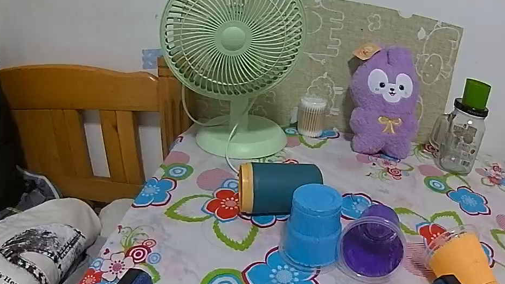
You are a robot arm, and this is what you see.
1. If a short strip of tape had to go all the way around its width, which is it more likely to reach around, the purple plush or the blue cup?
the blue cup
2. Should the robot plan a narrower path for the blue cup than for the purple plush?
yes
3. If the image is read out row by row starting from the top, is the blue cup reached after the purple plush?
yes
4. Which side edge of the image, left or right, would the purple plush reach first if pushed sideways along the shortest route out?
right
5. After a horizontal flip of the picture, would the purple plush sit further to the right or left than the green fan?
left
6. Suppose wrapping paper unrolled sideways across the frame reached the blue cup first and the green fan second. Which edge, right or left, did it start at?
right
